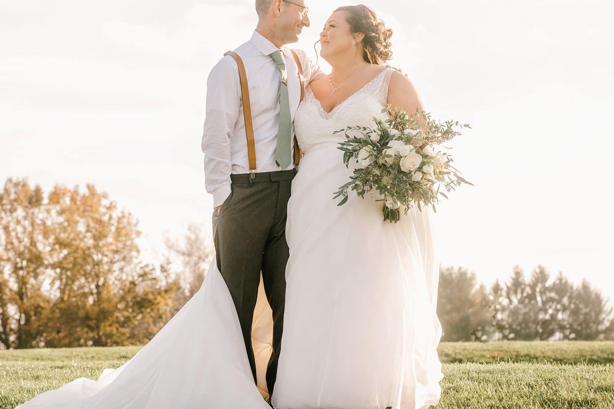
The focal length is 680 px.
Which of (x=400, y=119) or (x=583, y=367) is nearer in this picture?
(x=400, y=119)

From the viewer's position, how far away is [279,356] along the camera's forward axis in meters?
5.15

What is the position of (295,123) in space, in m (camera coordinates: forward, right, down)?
(5.37, -0.09, -0.65)

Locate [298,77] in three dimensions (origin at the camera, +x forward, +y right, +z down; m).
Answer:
(5.57, -0.07, -1.05)

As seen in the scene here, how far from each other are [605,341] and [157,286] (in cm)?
1816

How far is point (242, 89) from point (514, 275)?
3492cm

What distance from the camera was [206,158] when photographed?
5.09m

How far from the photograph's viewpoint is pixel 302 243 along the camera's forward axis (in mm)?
5128

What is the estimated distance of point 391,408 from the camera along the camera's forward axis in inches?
193

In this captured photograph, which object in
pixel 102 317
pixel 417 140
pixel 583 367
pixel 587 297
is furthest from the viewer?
pixel 587 297

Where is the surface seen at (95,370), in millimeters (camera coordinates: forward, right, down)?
(8577, -2691, 2110)

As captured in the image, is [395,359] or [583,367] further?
[583,367]

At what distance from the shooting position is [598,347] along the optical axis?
42.4 ft

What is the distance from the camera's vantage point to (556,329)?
3551cm

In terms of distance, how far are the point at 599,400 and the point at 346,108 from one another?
2863mm

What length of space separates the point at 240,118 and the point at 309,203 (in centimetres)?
83

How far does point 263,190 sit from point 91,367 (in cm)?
514

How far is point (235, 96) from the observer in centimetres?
511

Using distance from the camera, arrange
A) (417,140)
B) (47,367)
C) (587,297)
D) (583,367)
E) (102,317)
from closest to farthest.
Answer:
(417,140), (583,367), (47,367), (102,317), (587,297)

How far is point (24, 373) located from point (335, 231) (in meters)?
5.33

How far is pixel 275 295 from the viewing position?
5370 mm

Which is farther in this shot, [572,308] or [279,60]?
[572,308]

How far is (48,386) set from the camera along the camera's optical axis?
7091 mm
